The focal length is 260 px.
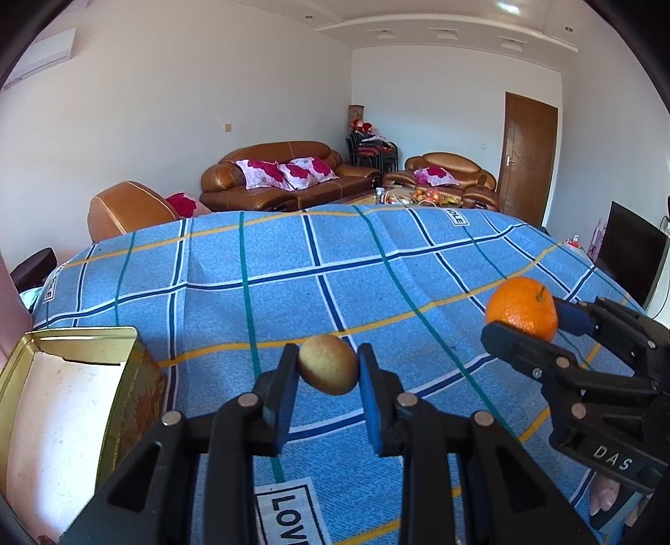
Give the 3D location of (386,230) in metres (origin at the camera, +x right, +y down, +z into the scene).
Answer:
(0.074, -0.071, 0.312)

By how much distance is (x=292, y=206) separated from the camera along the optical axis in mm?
2134

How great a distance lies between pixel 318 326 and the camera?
0.230 meters

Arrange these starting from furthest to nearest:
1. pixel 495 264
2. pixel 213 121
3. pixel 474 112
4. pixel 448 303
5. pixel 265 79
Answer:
pixel 474 112
pixel 265 79
pixel 213 121
pixel 495 264
pixel 448 303

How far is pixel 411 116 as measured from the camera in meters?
3.266

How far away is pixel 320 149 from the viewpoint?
3088 mm

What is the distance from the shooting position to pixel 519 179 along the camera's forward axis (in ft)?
9.480

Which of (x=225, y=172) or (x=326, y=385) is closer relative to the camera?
(x=326, y=385)

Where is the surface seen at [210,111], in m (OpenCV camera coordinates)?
(-1.200, -1.794, 1.974)

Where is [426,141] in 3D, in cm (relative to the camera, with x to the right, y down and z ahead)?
(154.9, -229.7, 335.8)

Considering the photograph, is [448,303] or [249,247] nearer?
[448,303]

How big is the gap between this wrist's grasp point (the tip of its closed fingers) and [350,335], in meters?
0.093

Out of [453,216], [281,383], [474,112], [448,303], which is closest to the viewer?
[281,383]

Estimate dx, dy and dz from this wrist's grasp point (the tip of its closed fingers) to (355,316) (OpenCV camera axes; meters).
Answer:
(0.026, -0.007, 0.109)

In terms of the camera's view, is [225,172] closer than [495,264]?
No

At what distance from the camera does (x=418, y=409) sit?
7.3 cm

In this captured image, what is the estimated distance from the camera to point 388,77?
3098 mm

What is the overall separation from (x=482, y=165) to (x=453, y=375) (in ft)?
13.588

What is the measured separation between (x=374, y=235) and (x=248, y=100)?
2.983 m

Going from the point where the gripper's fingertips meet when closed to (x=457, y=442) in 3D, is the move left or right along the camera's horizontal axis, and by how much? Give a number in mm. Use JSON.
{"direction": "right", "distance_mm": 40}

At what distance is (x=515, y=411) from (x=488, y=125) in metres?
4.262

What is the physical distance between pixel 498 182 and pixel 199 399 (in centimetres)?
436.9

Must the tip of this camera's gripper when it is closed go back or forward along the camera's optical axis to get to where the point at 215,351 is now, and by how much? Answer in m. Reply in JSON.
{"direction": "forward", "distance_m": 0.066}

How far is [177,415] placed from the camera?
6.5cm

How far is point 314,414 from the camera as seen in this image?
15.9 cm

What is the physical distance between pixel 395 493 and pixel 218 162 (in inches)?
112.70

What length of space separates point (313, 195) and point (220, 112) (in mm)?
1405
